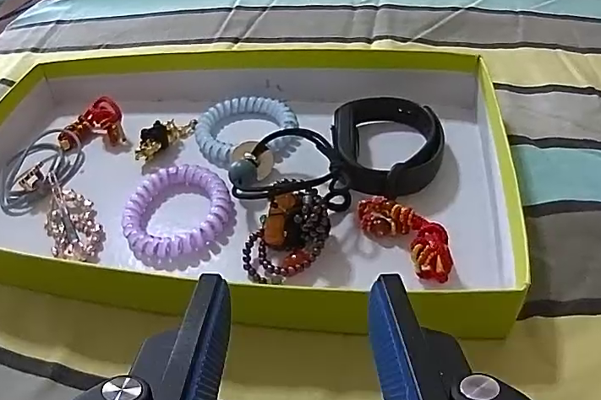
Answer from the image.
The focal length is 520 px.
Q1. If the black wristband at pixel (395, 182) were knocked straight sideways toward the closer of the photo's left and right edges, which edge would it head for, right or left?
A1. Right

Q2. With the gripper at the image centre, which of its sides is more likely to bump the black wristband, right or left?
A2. Right

